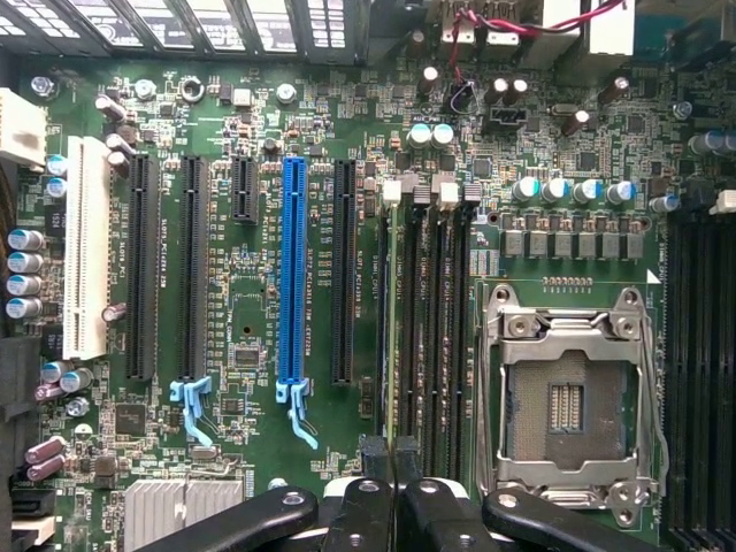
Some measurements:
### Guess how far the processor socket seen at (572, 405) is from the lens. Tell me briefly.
Looks like 7.6 inches.

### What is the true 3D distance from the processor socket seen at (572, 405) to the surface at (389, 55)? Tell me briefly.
Somewhere around 6.6 inches.

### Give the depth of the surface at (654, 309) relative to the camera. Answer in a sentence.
The camera is 7.7 inches from the surface at (654, 309).

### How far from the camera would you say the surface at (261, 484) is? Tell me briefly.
7.5 inches from the camera.

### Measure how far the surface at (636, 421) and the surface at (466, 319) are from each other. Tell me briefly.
Roughly 3.4 inches.

